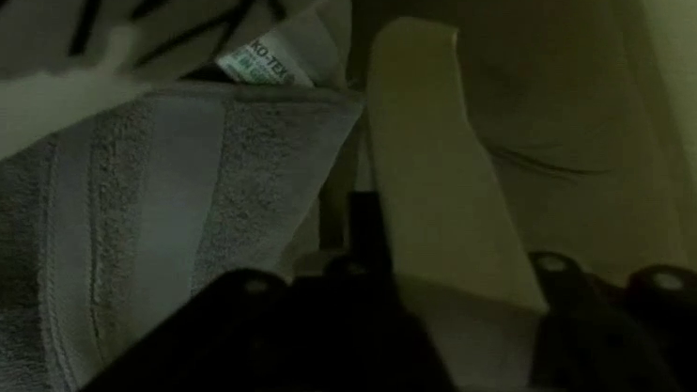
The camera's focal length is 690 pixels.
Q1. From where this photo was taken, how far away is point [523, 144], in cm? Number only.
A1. 39.0

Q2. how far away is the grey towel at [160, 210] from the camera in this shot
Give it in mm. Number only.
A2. 254

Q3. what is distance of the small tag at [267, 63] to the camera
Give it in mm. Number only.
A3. 256

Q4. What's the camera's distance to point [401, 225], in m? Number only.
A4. 0.136

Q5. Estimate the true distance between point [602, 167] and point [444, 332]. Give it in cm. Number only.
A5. 34.7

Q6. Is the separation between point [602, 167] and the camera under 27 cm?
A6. no

